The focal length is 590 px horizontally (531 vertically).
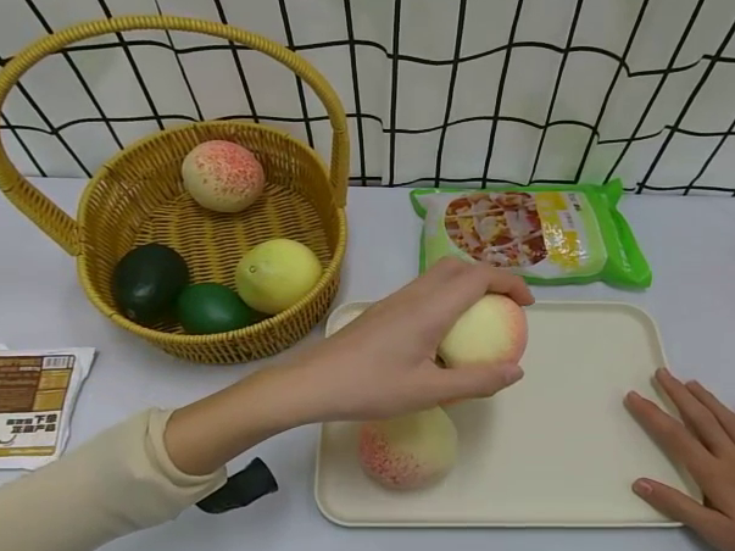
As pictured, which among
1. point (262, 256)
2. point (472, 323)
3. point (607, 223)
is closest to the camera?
point (472, 323)

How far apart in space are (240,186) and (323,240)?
0.098 meters

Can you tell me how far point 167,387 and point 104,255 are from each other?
0.147m

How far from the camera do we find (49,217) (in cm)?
48.1

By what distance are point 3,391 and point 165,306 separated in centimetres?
15.5

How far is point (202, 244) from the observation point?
599 mm

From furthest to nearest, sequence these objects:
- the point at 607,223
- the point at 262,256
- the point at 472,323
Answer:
the point at 607,223, the point at 262,256, the point at 472,323

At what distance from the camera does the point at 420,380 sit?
32.9 cm

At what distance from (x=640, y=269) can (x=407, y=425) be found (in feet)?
0.953

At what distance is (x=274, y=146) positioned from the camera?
604 mm

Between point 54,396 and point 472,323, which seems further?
point 54,396

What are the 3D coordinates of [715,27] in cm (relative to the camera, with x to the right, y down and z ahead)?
(27.7, -21.9, 46.7)

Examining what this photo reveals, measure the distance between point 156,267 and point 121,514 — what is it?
260mm

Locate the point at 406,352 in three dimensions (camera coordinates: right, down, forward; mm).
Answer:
(22, 48, 332)

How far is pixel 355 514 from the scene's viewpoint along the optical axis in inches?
17.65

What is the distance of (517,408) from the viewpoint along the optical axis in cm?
48.6

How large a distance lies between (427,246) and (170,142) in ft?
0.911

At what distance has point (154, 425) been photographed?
30.9cm

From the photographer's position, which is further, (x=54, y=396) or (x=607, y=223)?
(x=607, y=223)

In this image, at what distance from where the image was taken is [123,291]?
492 mm

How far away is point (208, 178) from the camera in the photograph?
1.851 ft

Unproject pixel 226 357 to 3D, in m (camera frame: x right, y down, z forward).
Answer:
(-0.119, 0.077, 0.506)
